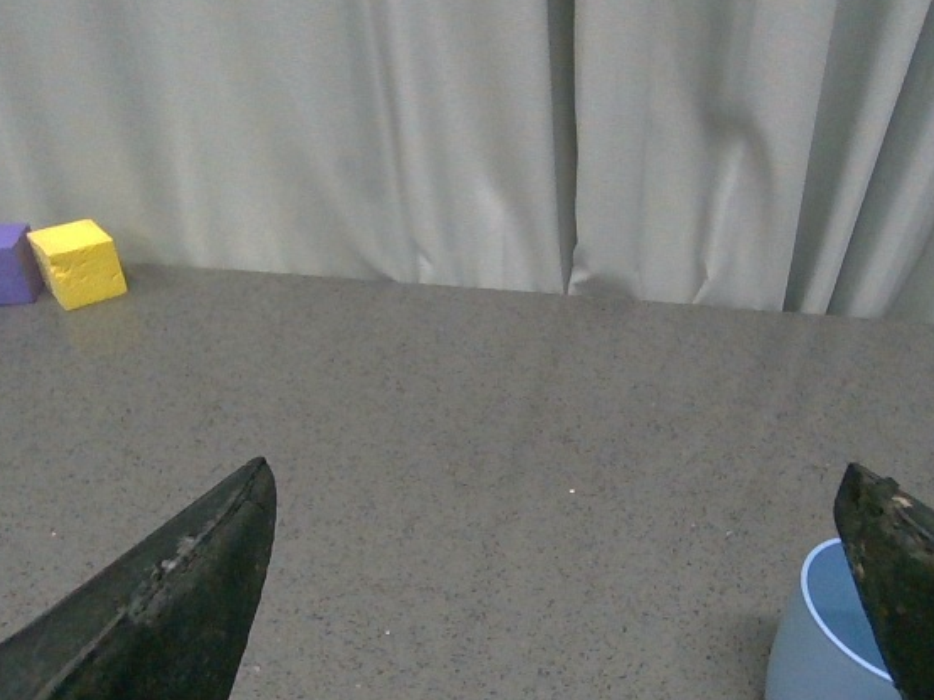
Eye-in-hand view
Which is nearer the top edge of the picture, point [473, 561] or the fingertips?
The fingertips

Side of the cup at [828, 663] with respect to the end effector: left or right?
Right

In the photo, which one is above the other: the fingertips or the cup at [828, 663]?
The fingertips

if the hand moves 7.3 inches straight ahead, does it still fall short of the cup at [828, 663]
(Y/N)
N

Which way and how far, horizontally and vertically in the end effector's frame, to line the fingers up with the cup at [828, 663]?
5.2 inches right and 7.2 inches down

